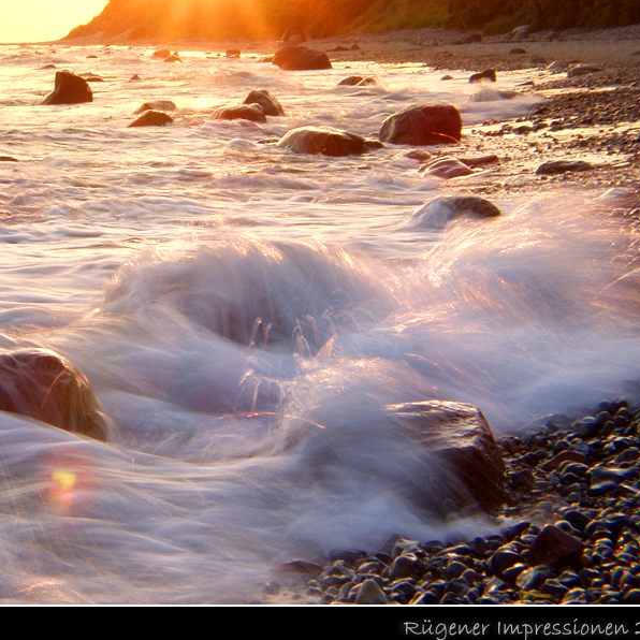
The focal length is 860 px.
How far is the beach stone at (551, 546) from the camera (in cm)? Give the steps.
Opposite edges: (527, 551), (584, 551)
Real size: about 15.1 cm
Size in the image = 584 - 527 = 57 px
Distance from the camera = focal length * real size / size in the image = 860 * 15.1 / 57 = 227.8 cm
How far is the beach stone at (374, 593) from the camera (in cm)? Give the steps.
Opposite edges: (355, 600), (388, 600)
Real size: about 8.5 cm
Size in the image = 388 - 355 = 33 px
Distance from the camera = focal length * real size / size in the image = 860 * 8.5 / 33 = 221.5 cm
